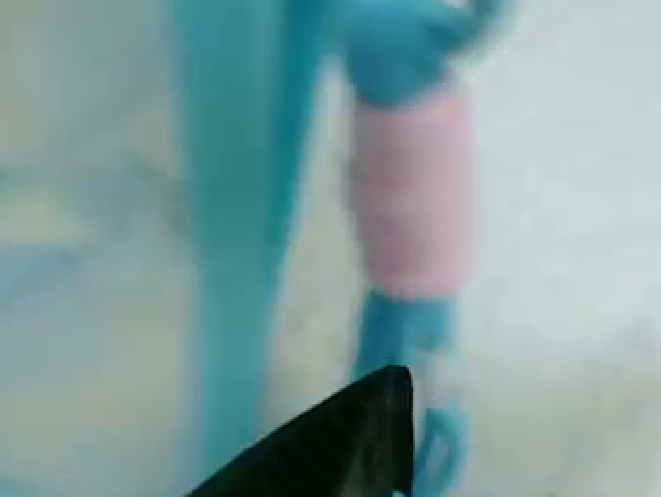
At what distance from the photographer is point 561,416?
0.624ft

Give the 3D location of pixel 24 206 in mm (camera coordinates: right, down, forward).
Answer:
(-80, -11, 248)

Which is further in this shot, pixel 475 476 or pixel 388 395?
pixel 475 476

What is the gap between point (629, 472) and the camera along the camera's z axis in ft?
0.59

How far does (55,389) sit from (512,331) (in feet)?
0.35

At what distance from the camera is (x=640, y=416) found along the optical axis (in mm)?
187

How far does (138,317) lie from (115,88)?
0.275 feet

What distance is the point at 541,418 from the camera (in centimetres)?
19.1

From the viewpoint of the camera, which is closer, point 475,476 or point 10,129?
point 475,476

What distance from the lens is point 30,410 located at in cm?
21.1

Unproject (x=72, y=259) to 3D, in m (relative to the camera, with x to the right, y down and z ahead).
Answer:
(-0.064, 0.003, 0.235)

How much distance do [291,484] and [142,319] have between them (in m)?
0.12

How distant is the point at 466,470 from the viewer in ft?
0.61

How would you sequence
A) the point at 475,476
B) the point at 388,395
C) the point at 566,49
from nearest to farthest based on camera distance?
the point at 388,395, the point at 475,476, the point at 566,49

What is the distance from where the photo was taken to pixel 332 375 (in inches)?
8.10

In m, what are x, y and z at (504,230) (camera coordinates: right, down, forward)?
(0.045, -0.005, 0.223)

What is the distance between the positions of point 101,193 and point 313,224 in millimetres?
58

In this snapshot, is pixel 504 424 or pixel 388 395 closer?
pixel 388 395

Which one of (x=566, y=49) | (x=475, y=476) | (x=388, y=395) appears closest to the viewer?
(x=388, y=395)

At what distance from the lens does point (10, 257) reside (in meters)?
0.24

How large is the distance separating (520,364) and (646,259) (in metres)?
0.04

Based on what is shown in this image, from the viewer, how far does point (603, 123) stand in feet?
0.79
